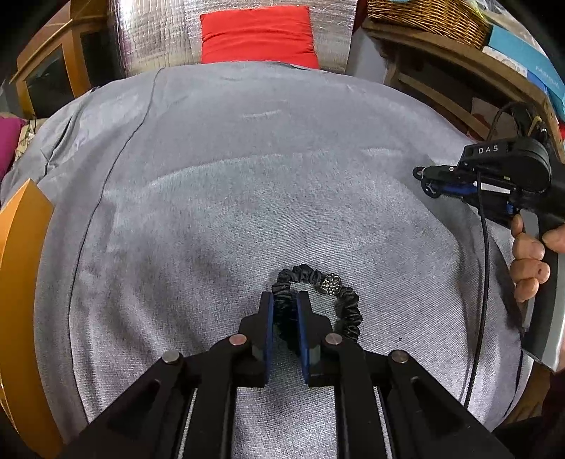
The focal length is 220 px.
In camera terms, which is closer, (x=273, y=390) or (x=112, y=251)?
(x=273, y=390)

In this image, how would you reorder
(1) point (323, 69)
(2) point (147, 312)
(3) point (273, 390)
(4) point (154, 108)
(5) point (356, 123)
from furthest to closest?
(1) point (323, 69) → (4) point (154, 108) → (5) point (356, 123) → (2) point (147, 312) → (3) point (273, 390)

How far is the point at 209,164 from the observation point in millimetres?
199

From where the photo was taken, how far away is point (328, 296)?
0.13m

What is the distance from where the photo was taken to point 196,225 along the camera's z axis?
15.8 centimetres

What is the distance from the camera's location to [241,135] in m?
0.23

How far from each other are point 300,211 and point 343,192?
45mm

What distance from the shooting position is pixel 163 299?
123 millimetres

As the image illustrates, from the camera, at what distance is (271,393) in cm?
9.6

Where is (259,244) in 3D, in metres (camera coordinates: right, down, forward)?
(-0.015, 0.002, 0.148)

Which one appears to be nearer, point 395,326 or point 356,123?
point 395,326

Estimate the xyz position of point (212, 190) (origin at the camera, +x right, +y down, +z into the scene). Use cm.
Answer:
(-5.9, -4.5, 17.8)

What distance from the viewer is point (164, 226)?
15.8 cm

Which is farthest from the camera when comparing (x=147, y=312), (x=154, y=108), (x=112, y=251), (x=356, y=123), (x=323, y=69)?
(x=323, y=69)

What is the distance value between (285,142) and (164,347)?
21.8 cm

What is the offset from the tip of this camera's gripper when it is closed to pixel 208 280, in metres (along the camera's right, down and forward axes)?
(-0.047, -0.010, 0.002)

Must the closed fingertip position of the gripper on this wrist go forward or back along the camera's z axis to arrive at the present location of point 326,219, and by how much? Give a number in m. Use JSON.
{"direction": "forward", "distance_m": 0.029}

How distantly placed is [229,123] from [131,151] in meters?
0.14

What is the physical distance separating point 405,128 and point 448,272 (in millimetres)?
264

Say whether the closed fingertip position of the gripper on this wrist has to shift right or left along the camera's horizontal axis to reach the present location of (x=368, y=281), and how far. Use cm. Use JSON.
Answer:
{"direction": "right", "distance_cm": 5.8}

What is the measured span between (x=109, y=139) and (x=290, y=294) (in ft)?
1.32

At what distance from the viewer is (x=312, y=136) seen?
0.23 meters

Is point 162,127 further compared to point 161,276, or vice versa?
point 162,127

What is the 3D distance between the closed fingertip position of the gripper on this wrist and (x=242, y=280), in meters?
0.03

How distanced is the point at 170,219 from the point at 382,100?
16.73 inches

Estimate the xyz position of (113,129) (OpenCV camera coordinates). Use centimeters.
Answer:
(-33.4, -22.3, 29.0)

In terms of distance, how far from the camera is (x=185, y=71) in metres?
0.38
